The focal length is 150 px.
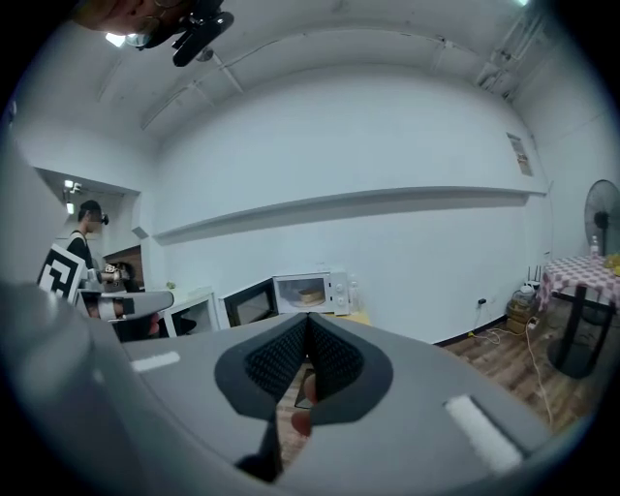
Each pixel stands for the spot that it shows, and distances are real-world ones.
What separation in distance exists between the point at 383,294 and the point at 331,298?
614 millimetres

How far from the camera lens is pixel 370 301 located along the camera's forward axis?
1137mm

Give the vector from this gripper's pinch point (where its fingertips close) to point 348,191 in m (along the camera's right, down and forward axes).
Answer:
(0.291, -0.446, 0.925)

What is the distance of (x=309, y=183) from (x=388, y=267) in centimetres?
93.5

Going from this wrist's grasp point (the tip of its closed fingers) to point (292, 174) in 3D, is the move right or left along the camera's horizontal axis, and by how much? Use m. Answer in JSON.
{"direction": "left", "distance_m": 0.139}

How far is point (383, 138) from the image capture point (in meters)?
0.976

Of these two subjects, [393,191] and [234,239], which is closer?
[393,191]

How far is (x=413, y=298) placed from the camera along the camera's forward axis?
106.2 cm

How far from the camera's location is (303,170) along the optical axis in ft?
3.610

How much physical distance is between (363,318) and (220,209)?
1.460m

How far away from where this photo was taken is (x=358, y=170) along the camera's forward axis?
1017mm

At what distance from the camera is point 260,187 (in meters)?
1.173

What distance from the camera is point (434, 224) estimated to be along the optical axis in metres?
1.031

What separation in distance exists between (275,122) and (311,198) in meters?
0.908

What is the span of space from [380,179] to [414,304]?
1080mm

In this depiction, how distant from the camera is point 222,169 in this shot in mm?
1271

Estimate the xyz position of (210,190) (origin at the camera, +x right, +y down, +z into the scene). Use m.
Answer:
(-1.026, -0.557, 1.293)

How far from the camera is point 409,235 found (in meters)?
1.080

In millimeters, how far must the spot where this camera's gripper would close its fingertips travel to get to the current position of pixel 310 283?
985

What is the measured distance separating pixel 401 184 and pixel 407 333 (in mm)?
1279

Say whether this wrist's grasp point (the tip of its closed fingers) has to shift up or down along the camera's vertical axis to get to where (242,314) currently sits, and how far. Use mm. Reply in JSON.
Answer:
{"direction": "down", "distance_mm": 262}

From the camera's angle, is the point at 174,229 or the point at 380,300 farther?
the point at 174,229

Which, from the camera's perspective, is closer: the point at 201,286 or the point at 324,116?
the point at 324,116

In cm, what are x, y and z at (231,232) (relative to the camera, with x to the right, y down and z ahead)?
(-82.4, -11.7, 141.6)

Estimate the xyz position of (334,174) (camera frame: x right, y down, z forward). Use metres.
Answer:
(0.189, -0.532, 1.052)
